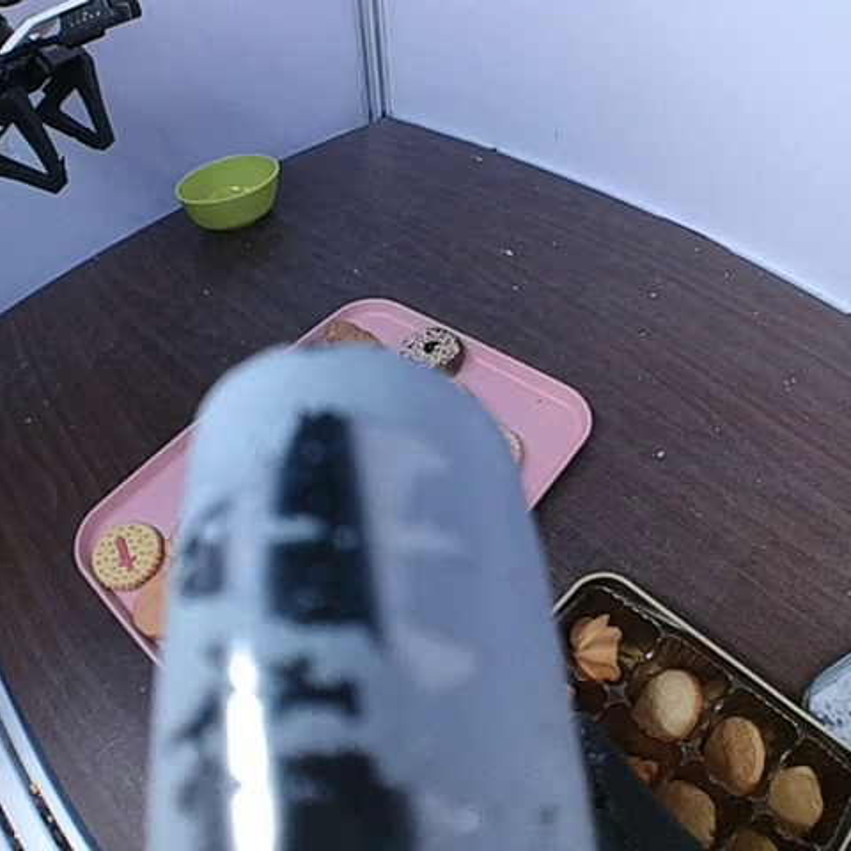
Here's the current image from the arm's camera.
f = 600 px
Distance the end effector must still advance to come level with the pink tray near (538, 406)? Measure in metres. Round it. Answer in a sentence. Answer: Counting only the direction the gripper points, the pink tray near (538, 406) is ahead of the jaw tips by 0.32 meters.
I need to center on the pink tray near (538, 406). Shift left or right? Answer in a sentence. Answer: With respect to the fingers, the pink tray near (538, 406) is located on the right.
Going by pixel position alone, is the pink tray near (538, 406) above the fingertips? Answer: Yes.
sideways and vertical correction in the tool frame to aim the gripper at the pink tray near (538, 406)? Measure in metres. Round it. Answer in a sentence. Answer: Aligning the claw with the pink tray near (538, 406) in the gripper frame takes 0.07 meters right and 0.07 meters down.
